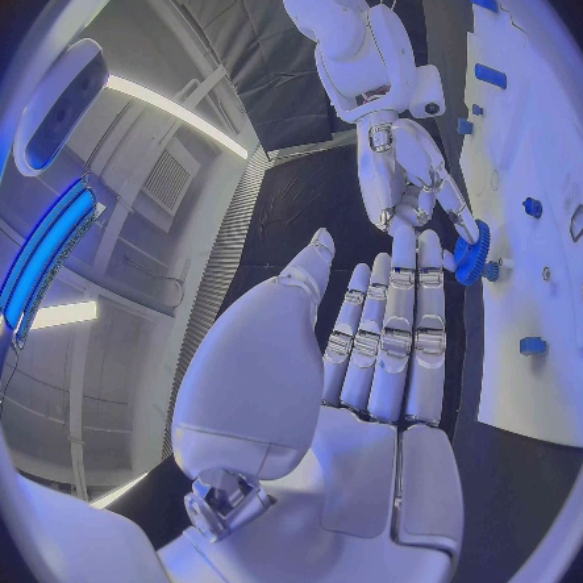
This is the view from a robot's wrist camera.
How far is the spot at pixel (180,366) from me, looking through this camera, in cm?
141.5 cm
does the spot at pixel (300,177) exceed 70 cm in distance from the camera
yep
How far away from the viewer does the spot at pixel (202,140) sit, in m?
1.860 m
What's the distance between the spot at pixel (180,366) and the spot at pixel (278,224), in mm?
1317 mm
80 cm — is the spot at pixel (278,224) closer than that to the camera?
nope
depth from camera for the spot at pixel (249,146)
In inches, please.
71.3 in
